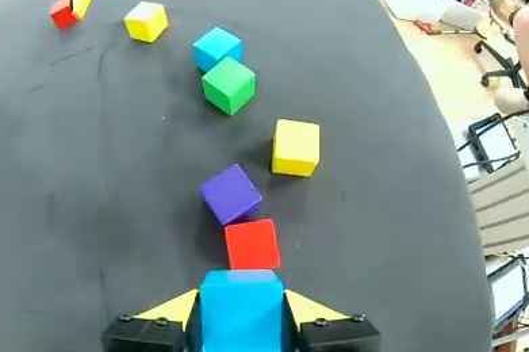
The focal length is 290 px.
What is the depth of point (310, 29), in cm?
26.4
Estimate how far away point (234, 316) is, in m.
0.097
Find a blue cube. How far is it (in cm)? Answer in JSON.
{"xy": [241, 312], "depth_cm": 9.8}
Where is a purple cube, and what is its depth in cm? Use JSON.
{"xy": [230, 194], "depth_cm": 18.0}
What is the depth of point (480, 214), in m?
0.432
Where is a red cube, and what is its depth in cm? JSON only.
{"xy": [252, 245], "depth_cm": 17.0}
